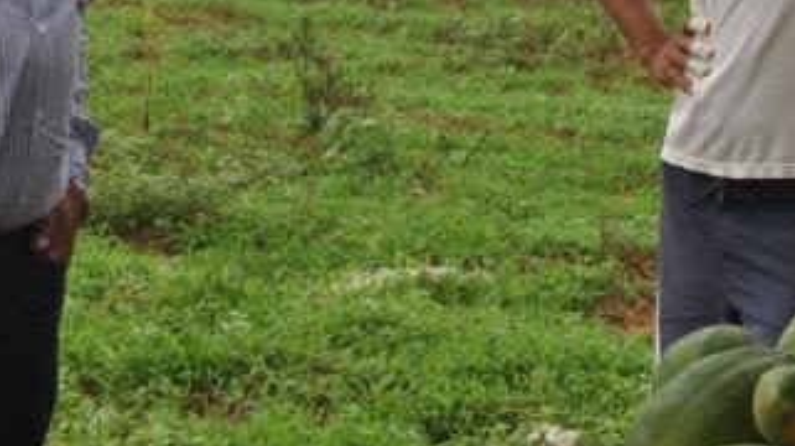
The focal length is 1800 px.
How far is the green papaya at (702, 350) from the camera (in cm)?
172.7
